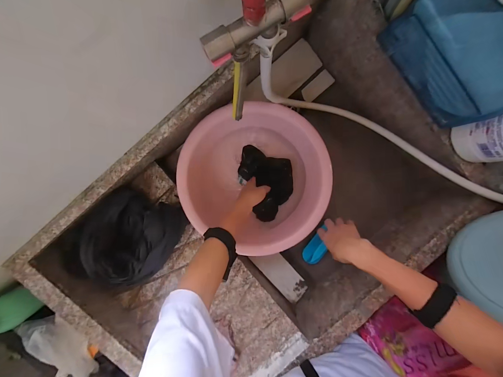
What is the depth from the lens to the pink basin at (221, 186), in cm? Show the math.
Edge pixels: (176, 178), (332, 178)
True size across the line of sight ≈ 40.2 cm
Apparent size = 332 − 176 = 156 px
Focal length ≈ 220 px
Depth = focal length × true size / apparent size = 220 × 40.2 / 156 = 56.7 cm
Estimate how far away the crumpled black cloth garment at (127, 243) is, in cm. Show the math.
Edge pixels: (139, 189), (101, 283)
True size across the line of sight ≈ 23.0 cm
Apparent size = √((139 − 101)² + (283 − 189)²) = 101 px
Depth = focal length × true size / apparent size = 220 × 23.0 / 101 = 50.1 cm
